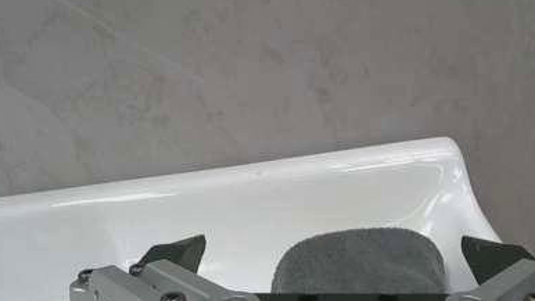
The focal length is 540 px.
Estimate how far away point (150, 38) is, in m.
0.317
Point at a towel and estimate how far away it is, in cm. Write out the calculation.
Pixel: (359, 264)
Edge pixels: (279, 261), (442, 261)
Apparent size = 442 - 279 = 163 px
Real size ~ 8.1 cm
Depth = focal length * real size / apparent size = 540 * 8.1 / 163 = 26.8 cm
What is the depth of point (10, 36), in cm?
31.1
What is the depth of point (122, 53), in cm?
31.9
